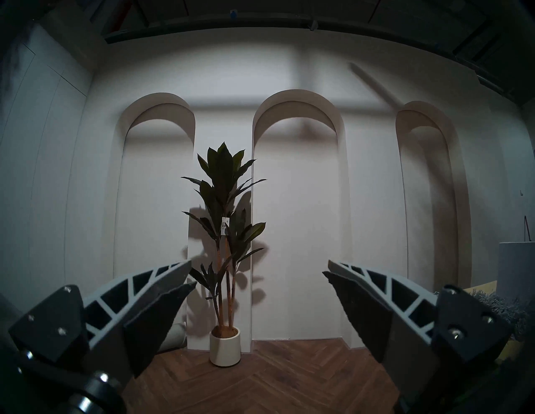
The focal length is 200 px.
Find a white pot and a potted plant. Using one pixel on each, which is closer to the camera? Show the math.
White pot: at (225, 350), depth: about 126.4 cm
Potted plant: at (225, 226), depth: about 140.8 cm
Comparison: 126.4 < 140.8
Answer: white pot
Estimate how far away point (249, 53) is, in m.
1.78
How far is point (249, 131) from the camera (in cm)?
167.8
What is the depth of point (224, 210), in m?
1.44
